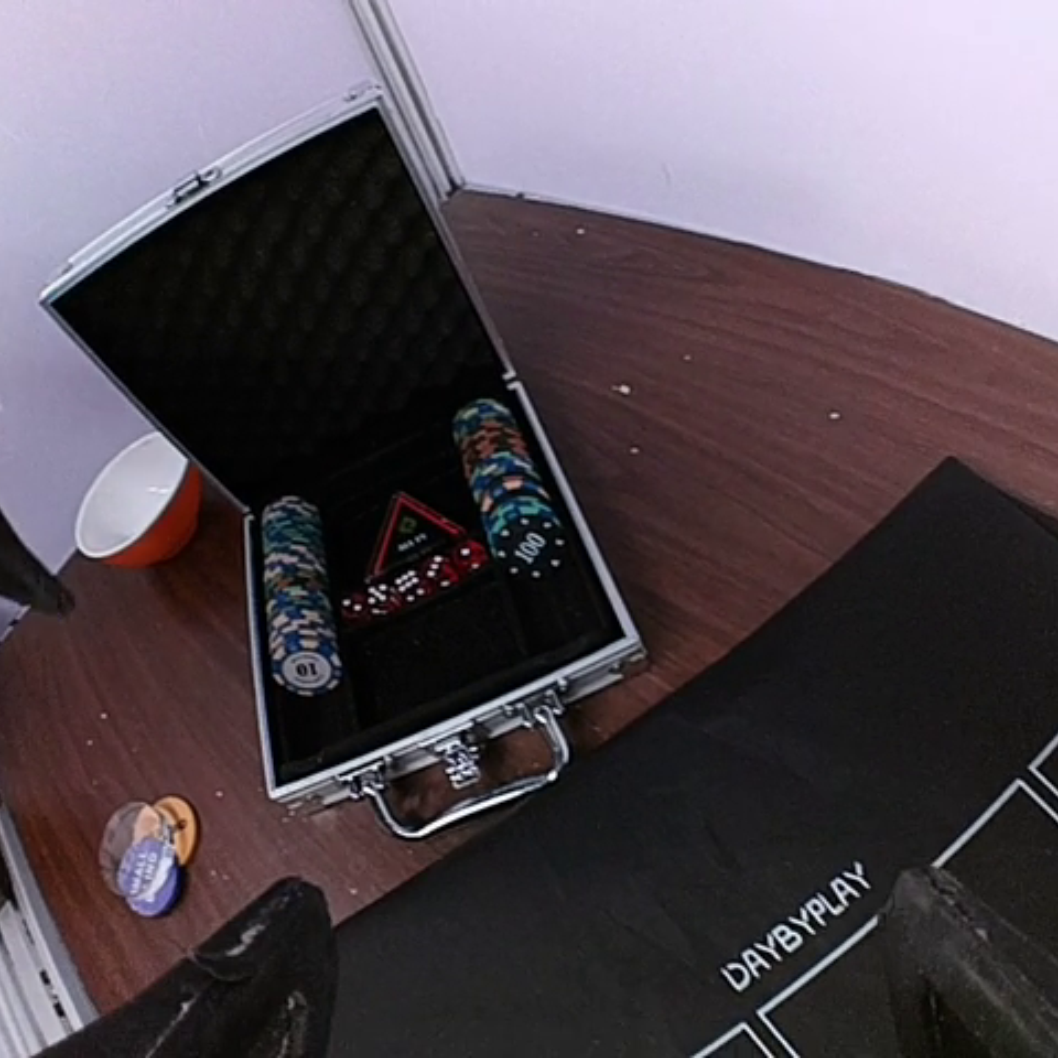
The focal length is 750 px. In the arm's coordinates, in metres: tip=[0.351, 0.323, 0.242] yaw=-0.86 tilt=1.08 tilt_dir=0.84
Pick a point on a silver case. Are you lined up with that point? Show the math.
Silver case: pixel (530, 706)
Going straight down, the gripper lands at: (740, 980)
Error right in the image: about -0.085 m
Error up in the image: about 0.128 m
Image right, in the arm's axes = (cos(yaw), sin(yaw)) = (cos(-0.86), sin(-0.86)) = (0.652, -0.758)
Image up, in the arm's axes = (-sin(yaw), cos(yaw)) = (0.758, 0.652)
Move = error right * image right + error up * image up = -0.085 * (0.652, -0.758) + 0.128 * (0.758, 0.652) = (0.042, 0.148) m
Target = tip + move = (0.351, 0.323) + (0.042, 0.148) = (0.393, 0.471) m
Length of the move = sqrt(0.042^2 + 0.148^2) = 0.154 m
Lined up (within 0.02 m)? 0.154 >= 0.02, so no
